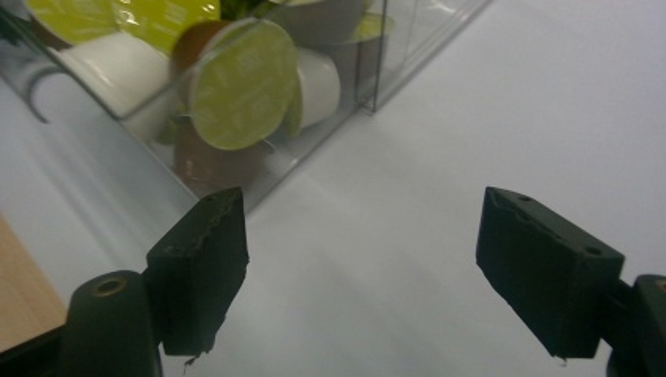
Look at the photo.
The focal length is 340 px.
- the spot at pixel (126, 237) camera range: 7.3 inches
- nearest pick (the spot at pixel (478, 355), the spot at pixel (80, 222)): The spot at pixel (478, 355)
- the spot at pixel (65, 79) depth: 10.0 inches
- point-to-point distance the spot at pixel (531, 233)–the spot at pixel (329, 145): 5.9 inches
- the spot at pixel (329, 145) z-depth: 8.4 inches
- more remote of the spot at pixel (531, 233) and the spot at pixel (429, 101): The spot at pixel (429, 101)
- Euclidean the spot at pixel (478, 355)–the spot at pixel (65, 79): 12.8 inches
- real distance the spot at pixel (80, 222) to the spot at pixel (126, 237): 1.2 inches
